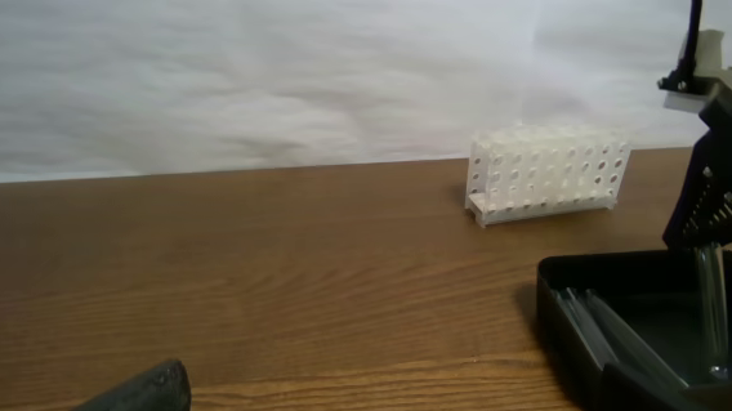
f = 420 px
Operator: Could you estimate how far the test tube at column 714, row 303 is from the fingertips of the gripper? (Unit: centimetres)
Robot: ~30 cm
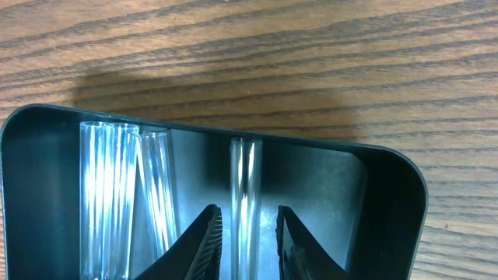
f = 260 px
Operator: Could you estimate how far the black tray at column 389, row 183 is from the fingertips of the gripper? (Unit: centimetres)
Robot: ~7 cm
